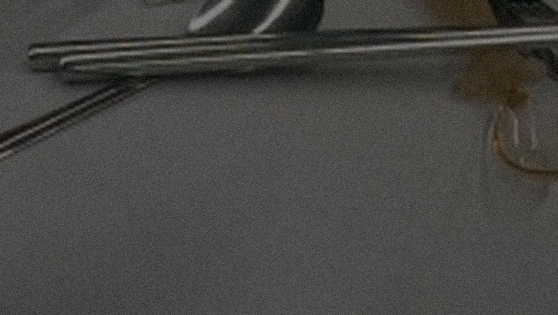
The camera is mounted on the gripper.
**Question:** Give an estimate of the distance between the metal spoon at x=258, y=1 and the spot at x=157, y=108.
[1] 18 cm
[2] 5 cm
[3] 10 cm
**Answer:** 2

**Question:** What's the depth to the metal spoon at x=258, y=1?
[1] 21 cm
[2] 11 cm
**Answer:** 1

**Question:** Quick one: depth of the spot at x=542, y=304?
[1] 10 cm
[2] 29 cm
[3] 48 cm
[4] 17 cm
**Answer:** 4

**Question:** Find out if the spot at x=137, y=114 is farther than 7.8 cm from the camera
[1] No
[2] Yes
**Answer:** 2

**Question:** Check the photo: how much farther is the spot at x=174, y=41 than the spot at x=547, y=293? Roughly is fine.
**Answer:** 3 cm.

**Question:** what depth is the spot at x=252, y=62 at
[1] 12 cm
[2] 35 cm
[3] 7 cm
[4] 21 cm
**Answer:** 4

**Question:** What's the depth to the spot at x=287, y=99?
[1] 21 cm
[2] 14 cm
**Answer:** 1

